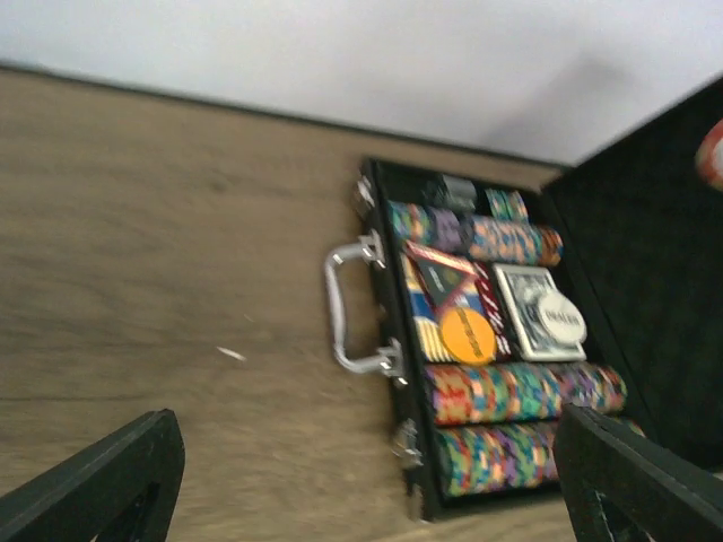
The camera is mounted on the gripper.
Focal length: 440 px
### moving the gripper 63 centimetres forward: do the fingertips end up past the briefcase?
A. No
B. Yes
B. Yes

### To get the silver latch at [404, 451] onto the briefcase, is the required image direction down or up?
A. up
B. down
A. up

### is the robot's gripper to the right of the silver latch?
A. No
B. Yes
A. No

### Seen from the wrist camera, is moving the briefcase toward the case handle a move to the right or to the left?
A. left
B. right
A. left

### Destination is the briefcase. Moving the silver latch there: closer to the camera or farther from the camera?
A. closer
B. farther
B. farther

